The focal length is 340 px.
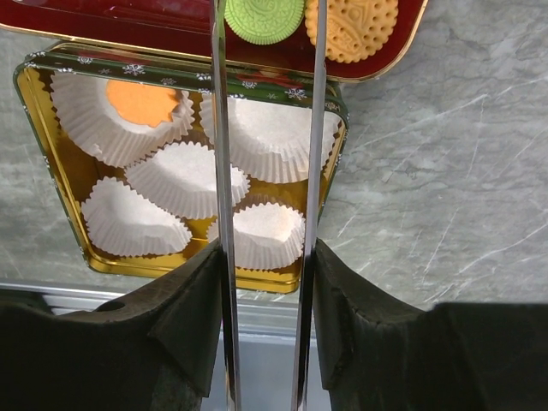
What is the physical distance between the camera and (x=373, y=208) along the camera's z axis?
28.6cm

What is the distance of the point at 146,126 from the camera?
221mm

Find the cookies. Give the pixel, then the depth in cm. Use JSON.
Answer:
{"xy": [351, 26], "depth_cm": 17.7}

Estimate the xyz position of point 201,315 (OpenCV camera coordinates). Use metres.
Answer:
(-0.023, 0.033, 0.098)

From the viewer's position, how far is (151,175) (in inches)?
9.60

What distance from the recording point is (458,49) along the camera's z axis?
19.7 centimetres

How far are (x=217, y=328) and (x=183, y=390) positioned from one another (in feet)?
0.123

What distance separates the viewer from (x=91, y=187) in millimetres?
236

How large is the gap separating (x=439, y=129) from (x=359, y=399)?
0.213 meters

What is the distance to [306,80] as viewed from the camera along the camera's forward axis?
0.181 m

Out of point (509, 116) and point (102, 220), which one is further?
point (102, 220)

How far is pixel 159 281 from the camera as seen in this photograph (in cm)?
9.5

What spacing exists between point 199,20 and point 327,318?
0.177m

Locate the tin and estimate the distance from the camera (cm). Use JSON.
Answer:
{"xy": [60, 183], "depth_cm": 21.0}

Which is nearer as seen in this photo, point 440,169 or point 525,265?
point 440,169

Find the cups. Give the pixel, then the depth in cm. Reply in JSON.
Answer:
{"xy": [184, 175], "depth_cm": 25.8}

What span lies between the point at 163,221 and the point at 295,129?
0.144 m

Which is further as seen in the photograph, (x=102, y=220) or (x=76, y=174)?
(x=102, y=220)

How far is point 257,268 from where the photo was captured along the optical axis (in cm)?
29.3

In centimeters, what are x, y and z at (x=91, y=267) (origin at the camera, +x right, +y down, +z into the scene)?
(-14.9, 5.0, 26.4)
